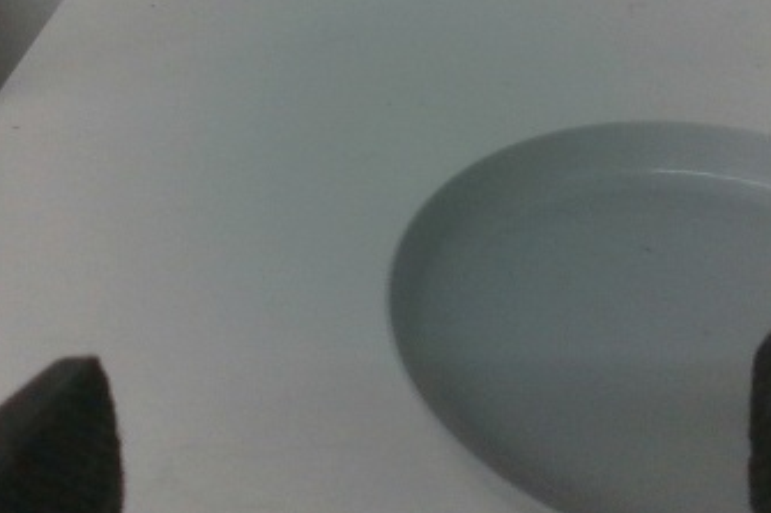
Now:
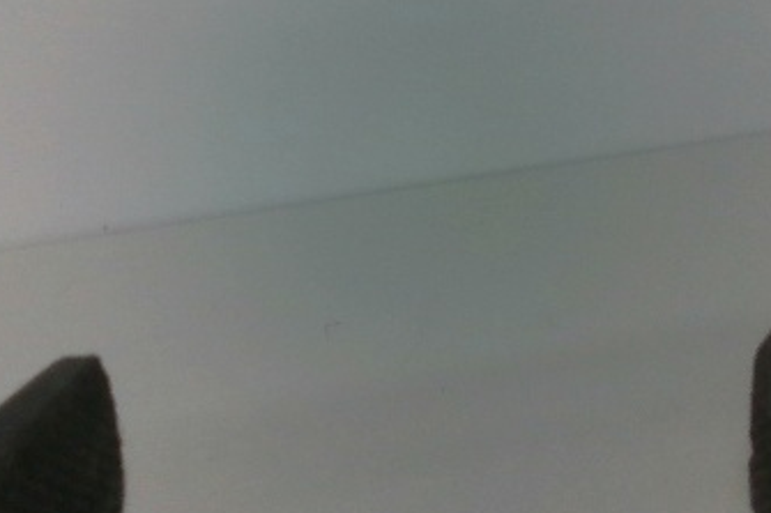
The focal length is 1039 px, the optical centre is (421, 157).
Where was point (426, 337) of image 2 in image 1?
[745, 24]
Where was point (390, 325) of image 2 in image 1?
[704, 11]
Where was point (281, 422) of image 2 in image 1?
[580, 66]
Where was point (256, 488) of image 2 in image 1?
[550, 109]
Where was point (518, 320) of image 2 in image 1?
out of view
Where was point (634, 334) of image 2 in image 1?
out of view
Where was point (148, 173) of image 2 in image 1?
out of view
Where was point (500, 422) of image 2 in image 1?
out of view
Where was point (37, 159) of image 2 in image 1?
out of view
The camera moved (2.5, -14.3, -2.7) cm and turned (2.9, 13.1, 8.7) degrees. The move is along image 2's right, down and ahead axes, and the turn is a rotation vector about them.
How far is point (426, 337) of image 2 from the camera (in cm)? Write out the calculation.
Same point in image 1: (745, 24)
Lens distortion: small
With the camera's turn undone = (745, 24) rotated by (-2.9, -13.1, -8.7) degrees = (479, 54)
Disparity in y = 54 - 337 = -283 px
Pixels from centre = 54 - 157 = -103 px
Depth = (focal length × move down - pixels from centre × move ahead) / disparity = (1039 × (-14.3) - (-103) × (-2.7)) / (-283) = (-14857.7 - 278.1) / (-283) = -15135.8 / (-283) = 53.5 cm
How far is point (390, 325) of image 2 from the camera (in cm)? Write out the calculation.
Same point in image 1: (704, 11)
Lens distortion: small
With the camera's turn undone = (704, 11) rotated by (-2.9, -13.1, -8.7) degrees = (439, 46)
Disparity in y = 46 - 325 = -279 px
Pixels from centre = 46 - 157 = -111 px
Depth = (focal length × move down - pixels from centre × move ahead) / disparity = (1039 × (-14.3) - (-111) × (-2.7)) / (-279) = (-14857.7 - 299.7) / (-279) = -15157.4 / (-279) = 54.3 cm
